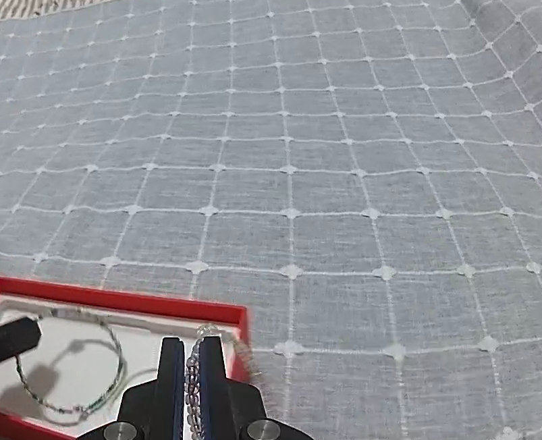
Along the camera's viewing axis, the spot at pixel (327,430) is 21.7 centimetres out.
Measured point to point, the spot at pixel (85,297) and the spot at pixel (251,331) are 11.2 centimetres apart.
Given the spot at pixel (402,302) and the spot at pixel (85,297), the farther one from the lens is the spot at pixel (402,302).
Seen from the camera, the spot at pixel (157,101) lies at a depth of 56.8 centimetres.
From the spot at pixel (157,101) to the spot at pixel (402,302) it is 44.3 centimetres.
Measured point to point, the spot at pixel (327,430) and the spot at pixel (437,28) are 66.7 centimetres apart.
